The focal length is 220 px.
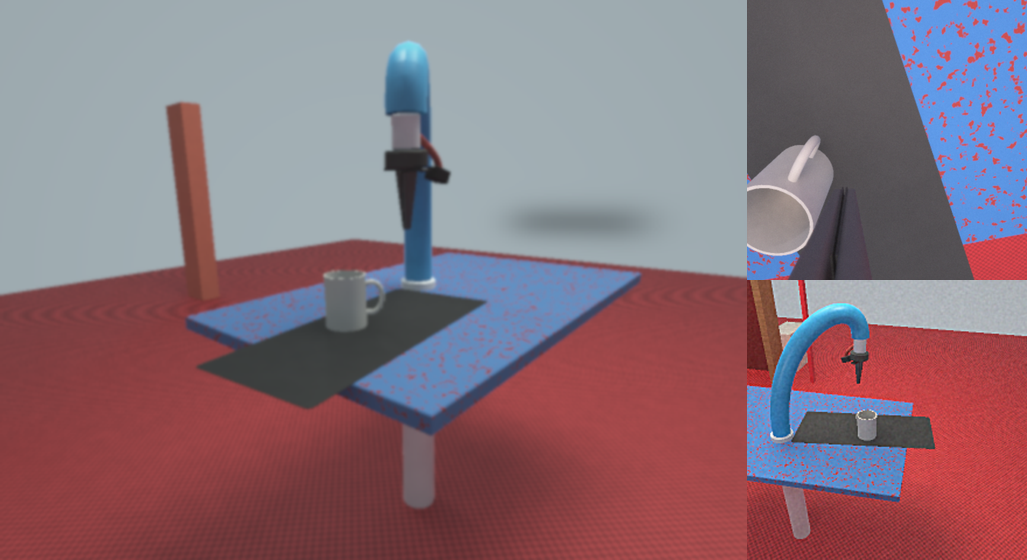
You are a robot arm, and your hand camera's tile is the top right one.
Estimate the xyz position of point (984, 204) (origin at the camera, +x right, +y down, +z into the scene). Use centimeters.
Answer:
(13.8, 9.2, 32.7)

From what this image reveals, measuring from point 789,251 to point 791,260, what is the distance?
6.74 inches

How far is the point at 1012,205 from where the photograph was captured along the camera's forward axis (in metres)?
0.33

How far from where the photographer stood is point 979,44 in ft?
0.84

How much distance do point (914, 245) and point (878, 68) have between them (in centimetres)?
26.8

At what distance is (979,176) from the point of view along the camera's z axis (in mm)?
311

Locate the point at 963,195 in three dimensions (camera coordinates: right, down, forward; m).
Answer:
(0.108, 0.079, 0.321)

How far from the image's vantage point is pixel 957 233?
0.34 metres

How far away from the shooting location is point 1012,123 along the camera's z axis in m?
0.29

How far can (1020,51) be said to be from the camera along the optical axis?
0.855 ft

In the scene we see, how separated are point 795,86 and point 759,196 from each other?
137 mm

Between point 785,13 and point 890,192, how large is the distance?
0.26m

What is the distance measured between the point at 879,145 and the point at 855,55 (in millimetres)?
115

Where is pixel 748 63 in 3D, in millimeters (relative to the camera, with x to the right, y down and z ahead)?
(-163, -91, 249)

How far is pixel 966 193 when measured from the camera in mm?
320

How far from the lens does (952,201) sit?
32.3 cm

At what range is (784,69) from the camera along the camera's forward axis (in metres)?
0.25
